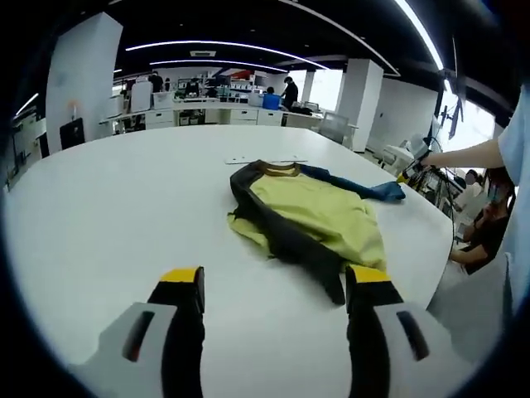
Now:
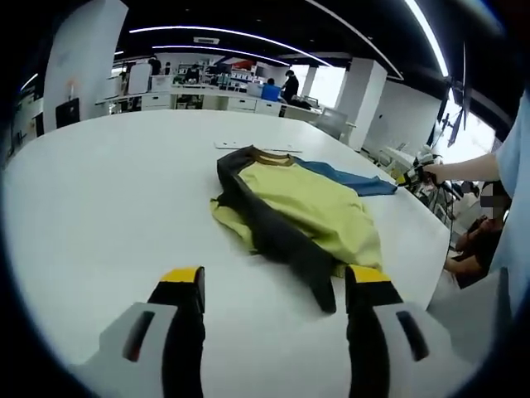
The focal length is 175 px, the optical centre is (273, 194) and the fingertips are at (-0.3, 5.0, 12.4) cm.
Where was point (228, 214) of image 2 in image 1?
[244, 225]
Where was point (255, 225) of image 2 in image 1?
[270, 234]
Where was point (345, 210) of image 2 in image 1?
[349, 213]
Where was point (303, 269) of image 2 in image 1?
[315, 268]
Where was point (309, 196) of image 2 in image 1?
[315, 204]
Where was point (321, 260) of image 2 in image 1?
[330, 260]
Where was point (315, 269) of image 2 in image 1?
[325, 268]
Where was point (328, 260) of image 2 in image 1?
[335, 260]
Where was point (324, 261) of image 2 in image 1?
[332, 261]
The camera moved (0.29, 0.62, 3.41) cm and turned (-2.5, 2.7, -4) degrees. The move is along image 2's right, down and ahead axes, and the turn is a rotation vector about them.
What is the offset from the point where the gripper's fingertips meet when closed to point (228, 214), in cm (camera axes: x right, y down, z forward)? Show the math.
In image 1: (244, 225)
Lens distortion: small
Corrected for the turn = (244, 225) rotated by (2.5, -2.7, 4) degrees = (234, 215)
Shift in x = 234 - 228 = 6 px, too small to triangulate
Depth ~ 25.2 cm
Right of the camera ~ -6.7 cm
Down from the camera ~ 2.9 cm
From the fingertips = (right, down, depth) - fingertips = (-6.7, 2.9, 25.2) - (-0.3, 5.0, 12.4) = (-6.4, -2.1, 12.8) cm
Would closing now pinch that exact spot? no
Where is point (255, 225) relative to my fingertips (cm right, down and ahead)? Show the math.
In image 1: (270, 234)
Lens distortion: small
Corrected for the turn = (270, 234) rotated by (2.5, -2.7, 4) degrees = (259, 226)
Shift in x = 259 - 255 = 4 px, too small to triangulate
Depth ~ 22.4 cm
Right of the camera = (x - centre x) * depth / focal length = (255 - 273) * 22.4 / 175 = -2.3 cm
Down from the camera = (y - centre y) * depth / focal length = (225 - 194) * 22.4 / 175 = 4.0 cm
From the fingertips = (right, down, depth) - fingertips = (-2.3, 4.0, 22.4) - (-0.3, 5.0, 12.4) = (-2.0, -1.0, 10.0) cm
Would closing now pinch that exact spot? no
